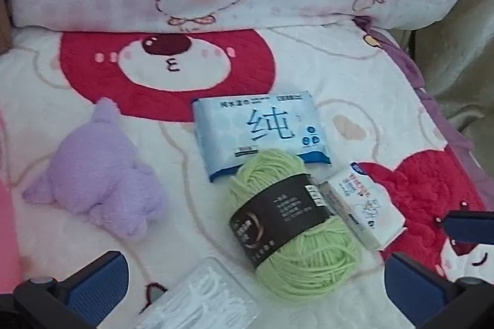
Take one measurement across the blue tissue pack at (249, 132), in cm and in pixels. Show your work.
Actual span ≈ 11.8 cm
Opposite edges: (197, 141), (320, 122)
Span in the image = √((320 − 197)² + (141 − 122)²) = 124 px
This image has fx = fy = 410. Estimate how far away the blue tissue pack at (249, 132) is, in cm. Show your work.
Distance = focal length × actual span ÷ span in the image = 410 × 11.8 ÷ 124 = 39.0 cm
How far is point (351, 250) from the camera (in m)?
0.282
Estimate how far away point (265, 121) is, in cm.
37.9
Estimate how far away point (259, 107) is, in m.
0.385
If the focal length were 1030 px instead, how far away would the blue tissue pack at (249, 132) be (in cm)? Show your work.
Distance = focal length × actual span ÷ span in the image = 1030 × 11.8 ÷ 124 = 98.0 cm
